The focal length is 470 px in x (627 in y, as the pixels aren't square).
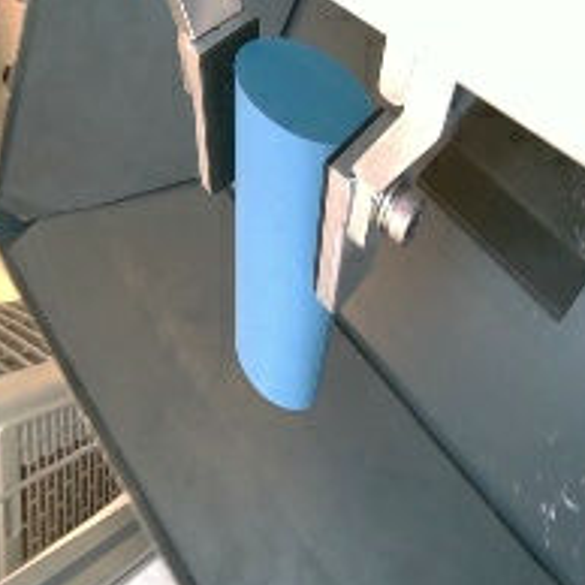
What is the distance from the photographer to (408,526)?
1.207ft

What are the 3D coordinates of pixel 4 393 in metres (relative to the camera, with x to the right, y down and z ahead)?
(-0.508, 0.134, 0.788)

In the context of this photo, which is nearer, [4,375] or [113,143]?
[113,143]

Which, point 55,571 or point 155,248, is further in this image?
point 155,248

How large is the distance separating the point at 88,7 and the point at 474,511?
0.45m

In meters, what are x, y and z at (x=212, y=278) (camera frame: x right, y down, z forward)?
(-0.077, -0.010, 0.447)

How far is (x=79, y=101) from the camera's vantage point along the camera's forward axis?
43.8 centimetres

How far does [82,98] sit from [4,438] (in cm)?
56.5

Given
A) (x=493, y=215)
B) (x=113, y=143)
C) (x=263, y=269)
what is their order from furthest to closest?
1. (x=113, y=143)
2. (x=493, y=215)
3. (x=263, y=269)

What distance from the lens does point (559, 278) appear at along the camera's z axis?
32.2 cm

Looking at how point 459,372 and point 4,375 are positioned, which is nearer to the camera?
point 459,372

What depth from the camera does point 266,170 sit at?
0.396ft

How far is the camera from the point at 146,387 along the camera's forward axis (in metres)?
0.41

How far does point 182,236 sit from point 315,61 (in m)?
0.35

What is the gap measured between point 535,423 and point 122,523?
1.149ft

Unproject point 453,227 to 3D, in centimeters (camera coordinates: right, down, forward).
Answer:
(12.5, -3.8, 37.7)

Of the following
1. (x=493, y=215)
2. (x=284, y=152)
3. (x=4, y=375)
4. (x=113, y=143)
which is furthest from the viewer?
(x=4, y=375)

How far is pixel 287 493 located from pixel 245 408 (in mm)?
64

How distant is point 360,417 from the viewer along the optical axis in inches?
15.68

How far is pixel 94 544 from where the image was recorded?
0.39 m

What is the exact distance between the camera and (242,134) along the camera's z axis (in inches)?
4.84

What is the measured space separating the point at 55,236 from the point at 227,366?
0.22 metres

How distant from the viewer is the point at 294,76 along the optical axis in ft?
0.42
